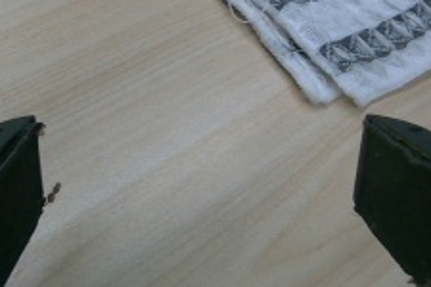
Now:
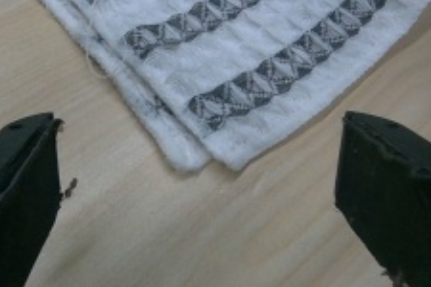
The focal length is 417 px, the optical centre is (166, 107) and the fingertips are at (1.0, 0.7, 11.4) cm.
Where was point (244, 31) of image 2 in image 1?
out of view
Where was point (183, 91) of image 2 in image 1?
[315, 39]
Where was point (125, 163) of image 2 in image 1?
[267, 91]
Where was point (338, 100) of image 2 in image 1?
out of view
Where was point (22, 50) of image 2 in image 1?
out of view
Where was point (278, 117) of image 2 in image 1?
[396, 69]
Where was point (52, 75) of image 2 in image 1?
[198, 18]
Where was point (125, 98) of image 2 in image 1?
[263, 41]
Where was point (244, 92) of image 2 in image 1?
[367, 45]
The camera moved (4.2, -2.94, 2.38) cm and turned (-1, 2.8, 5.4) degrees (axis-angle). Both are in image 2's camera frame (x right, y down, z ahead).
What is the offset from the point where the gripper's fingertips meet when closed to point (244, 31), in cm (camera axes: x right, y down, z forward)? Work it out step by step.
Match in image 1: out of view, so can't triangulate
Estimated depth ≈ 16.2 cm
Right of the camera = (x - centre x) * depth / focal length = (244 - 166) * 16.2 / 417 = 3.0 cm
Down from the camera = (y - centre y) * depth / focal length = (31 - 107) * 16.2 / 417 = -3.0 cm
From the fingertips = (right, down, depth) - fingertips = (3.0, -3.0, 16.2) - (1.0, 0.7, 11.4) = (2.0, -3.7, 4.8) cm
Between the fingers? no
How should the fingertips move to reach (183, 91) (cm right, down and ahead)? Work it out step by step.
Match in image 1: (315, 39)
Lens distortion: small
With the camera's turn undone = (315, 39) rotated by (1, -2.8, -5.4) degrees = (286, 20)
Shift in x = 286 - 183 = 103 px
Pixels from centre = 286 - 166 = 120 px
Depth = (focal length * move right - pixels from centre * move ahead) / shift = (417 * 4.2 - 120 * 2.38) / 103 = (1751.4 - 285.6) / 103 = 1465.8 / 103 = 14.2 cm
Right of the camera = (x - centre x) * depth / focal length = (183 - 166) * 14.2 / 417 = 0.6 cm
Down from the camera = (y - centre y) * depth / focal length = (91 - 107) * 14.2 / 417 = -0.5 cm
From the fingertips = (right, down, depth) - fingertips = (0.6, -0.5, 14.2) - (1.0, 0.7, 11.4) = (-0.4, -1.2, 2.8) cm
Between the fingers? no
